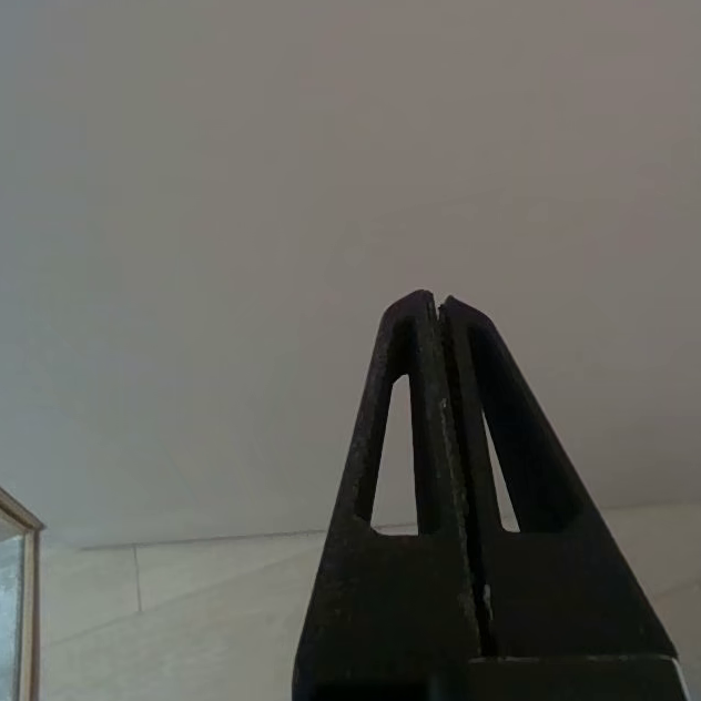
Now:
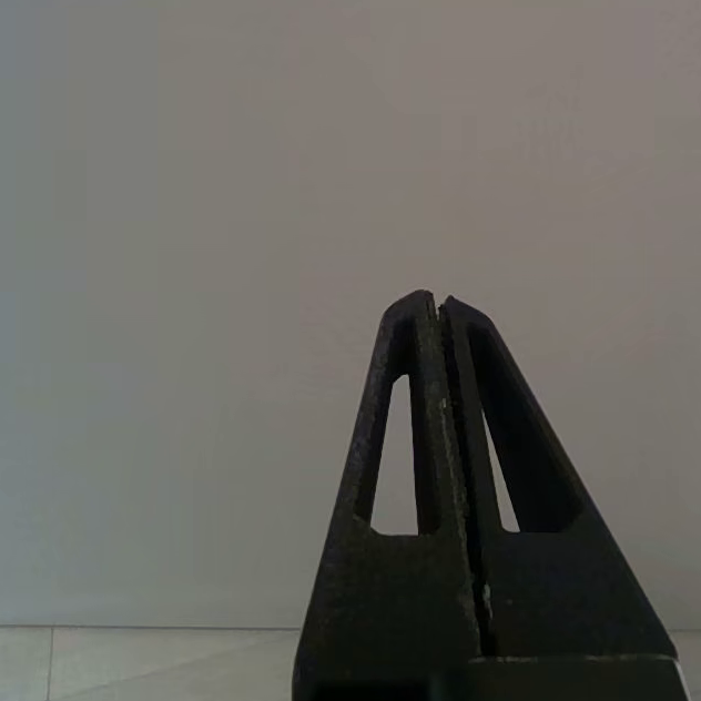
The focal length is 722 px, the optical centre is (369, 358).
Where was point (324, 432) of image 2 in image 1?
[364, 347]
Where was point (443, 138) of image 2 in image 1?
[452, 30]
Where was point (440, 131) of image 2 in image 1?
[448, 23]
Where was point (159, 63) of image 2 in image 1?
out of view
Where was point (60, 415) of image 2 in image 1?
[101, 359]
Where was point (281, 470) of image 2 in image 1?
[326, 388]
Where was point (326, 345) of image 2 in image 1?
[354, 263]
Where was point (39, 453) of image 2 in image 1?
[89, 396]
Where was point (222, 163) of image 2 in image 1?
[216, 90]
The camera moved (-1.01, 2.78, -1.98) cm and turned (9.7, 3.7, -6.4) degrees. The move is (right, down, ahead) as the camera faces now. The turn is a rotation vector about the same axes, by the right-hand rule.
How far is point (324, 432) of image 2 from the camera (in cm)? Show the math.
Match in image 1: (364, 347)
Lens distortion: small
Corrected for the turn = (364, 347) rotated by (-9.7, -3.7, 6.4) degrees = (311, 467)
Parallax in y = 467 - 432 = 35 px
Pixels from centre = 467 - 358 = 109 px
Depth = (focal length · move down - pixels from centre · move ahead) / parallax = (722 · 2.78 - 109 · (-1.98)) / 35 = (2007.16 - (-215.82)) / 35 = 2222.98 / 35 = 63.5 cm
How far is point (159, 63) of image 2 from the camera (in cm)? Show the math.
Match in image 1: out of view, so can't triangulate
Depth ≈ 41.7 cm
